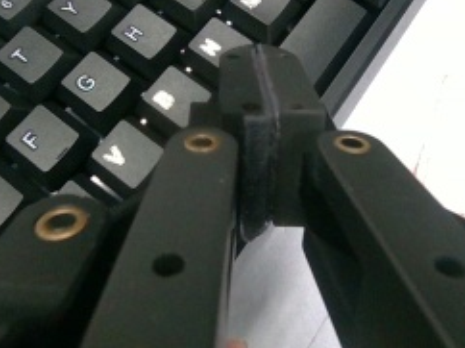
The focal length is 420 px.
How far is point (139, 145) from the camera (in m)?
0.102
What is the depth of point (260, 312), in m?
0.105
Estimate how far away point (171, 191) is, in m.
0.065
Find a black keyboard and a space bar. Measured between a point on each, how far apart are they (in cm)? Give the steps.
Black keyboard: at (20, 58), depth ≈ 10.9 cm
Space bar: at (321, 39), depth ≈ 11.4 cm
Offset across the image ≈ 8.1 cm
Depth offset = 11.4 - 10.9 = 0.5 cm
Total distance = sqrt(offset across the image^2 + depth offset^2) = sqrt(8.1^2 + 0.5^2) = 8.1 cm
